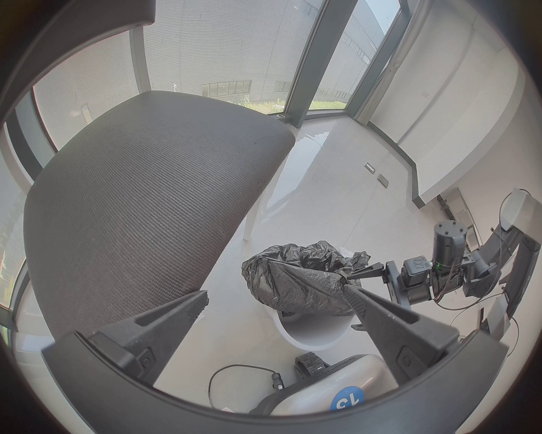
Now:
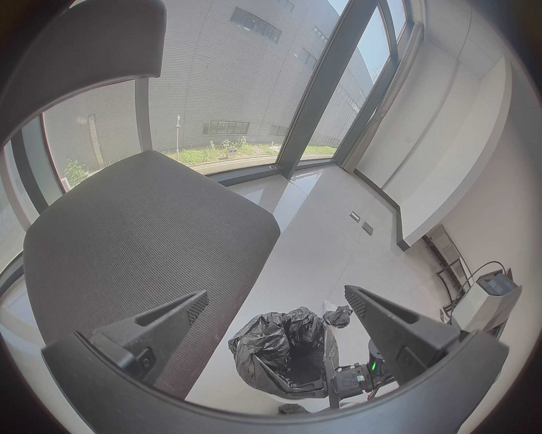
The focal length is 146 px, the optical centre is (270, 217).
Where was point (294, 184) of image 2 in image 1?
[305, 133]
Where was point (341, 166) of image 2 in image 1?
[354, 118]
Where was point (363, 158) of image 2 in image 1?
[378, 110]
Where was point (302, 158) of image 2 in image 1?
[311, 107]
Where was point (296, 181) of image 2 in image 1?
[307, 130]
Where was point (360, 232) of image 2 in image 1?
[375, 184]
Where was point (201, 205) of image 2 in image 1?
[207, 116]
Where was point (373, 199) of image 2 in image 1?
[388, 154]
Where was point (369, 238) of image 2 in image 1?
[384, 190]
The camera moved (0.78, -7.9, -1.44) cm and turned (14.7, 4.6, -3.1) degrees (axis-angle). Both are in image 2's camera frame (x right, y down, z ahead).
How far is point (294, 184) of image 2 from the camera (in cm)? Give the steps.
Match in image 1: (305, 133)
Lens distortion: too large to triangulate
Estimated depth: about 126.2 cm
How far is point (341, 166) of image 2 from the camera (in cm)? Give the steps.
Match in image 1: (354, 118)
Lens distortion: too large to triangulate
Estimated depth: about 225.1 cm
